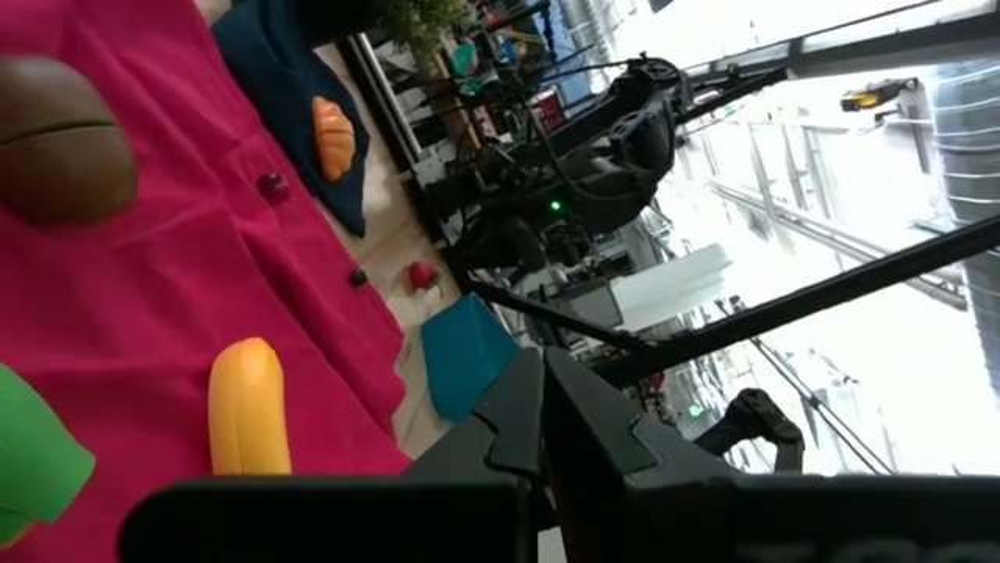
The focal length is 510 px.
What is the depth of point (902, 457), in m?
3.645
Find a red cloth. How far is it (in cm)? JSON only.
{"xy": [216, 268], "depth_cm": 28.1}
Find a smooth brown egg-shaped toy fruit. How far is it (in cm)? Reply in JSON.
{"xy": [67, 161], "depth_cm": 18.6}
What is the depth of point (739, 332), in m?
0.756
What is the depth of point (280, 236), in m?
0.338
